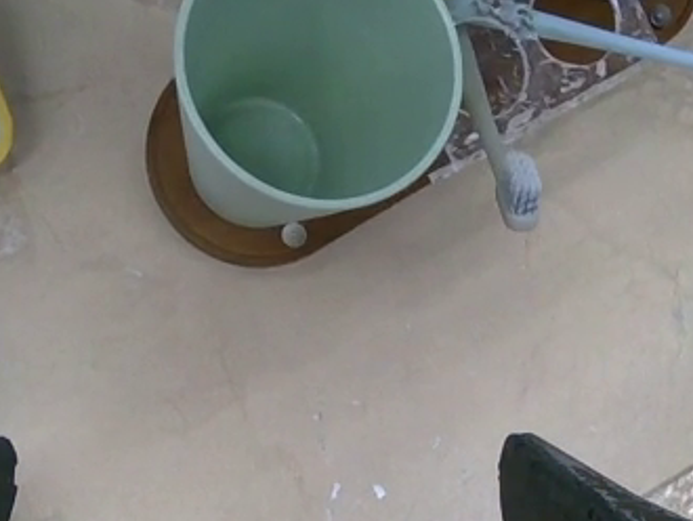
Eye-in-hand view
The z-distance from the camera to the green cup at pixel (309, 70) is 33.2 cm.
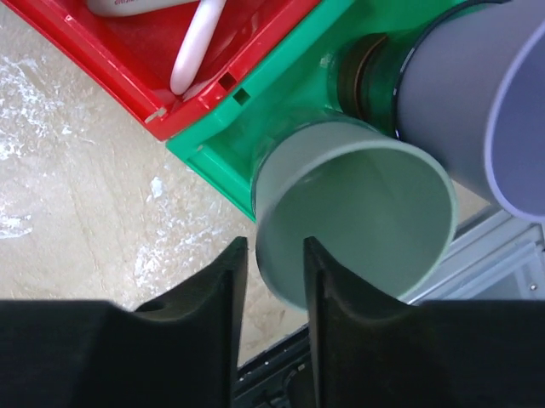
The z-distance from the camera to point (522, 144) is 15.6 cm.
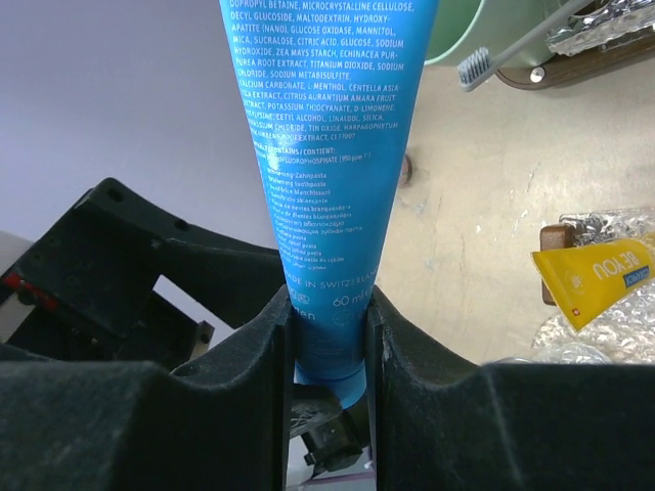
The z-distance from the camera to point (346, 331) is 12.4 cm.
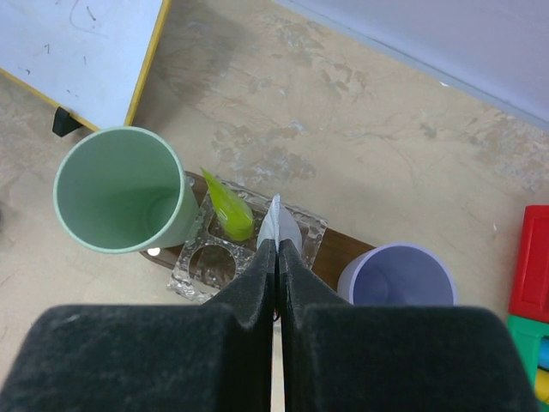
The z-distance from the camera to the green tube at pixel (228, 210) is 22.9 cm.
